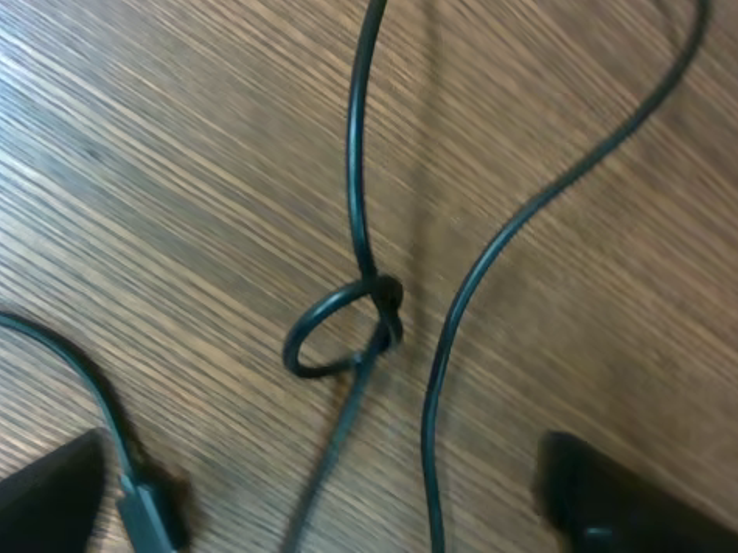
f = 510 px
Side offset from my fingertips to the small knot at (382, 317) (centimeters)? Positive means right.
1.2
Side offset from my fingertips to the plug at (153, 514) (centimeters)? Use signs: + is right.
-4.4
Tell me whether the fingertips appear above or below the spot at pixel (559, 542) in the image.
above
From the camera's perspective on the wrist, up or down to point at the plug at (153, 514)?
down
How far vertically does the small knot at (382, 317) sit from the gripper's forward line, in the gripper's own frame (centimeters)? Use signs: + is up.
0.7
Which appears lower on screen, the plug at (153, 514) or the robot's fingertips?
the plug at (153, 514)
